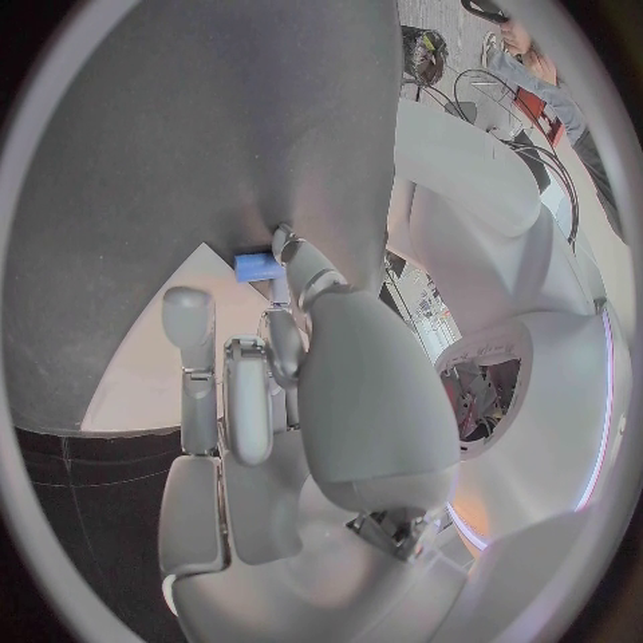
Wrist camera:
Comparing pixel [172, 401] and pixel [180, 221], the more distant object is pixel [172, 401].
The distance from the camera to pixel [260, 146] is 6.6 cm.
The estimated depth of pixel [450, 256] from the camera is 20.3 cm.
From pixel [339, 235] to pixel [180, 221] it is 11.9 cm.
